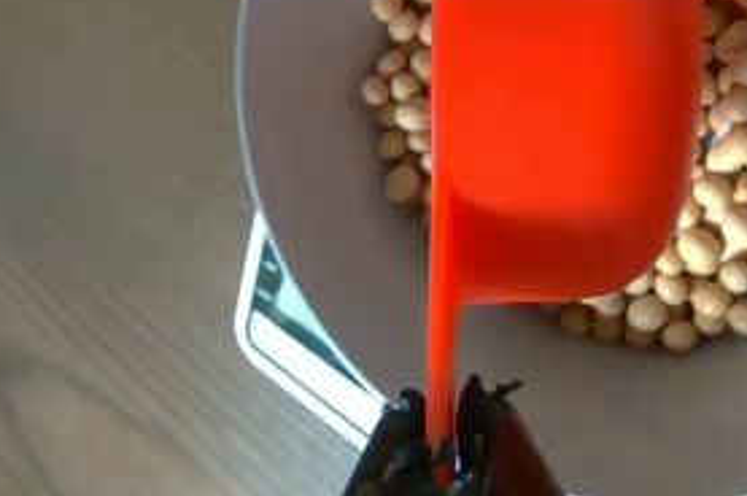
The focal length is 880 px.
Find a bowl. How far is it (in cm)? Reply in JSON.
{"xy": [697, 429], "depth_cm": 13.6}
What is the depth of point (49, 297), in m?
0.335
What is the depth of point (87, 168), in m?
0.310
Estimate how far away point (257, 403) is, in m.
0.285
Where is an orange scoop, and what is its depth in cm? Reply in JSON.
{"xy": [567, 55], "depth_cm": 8.9}
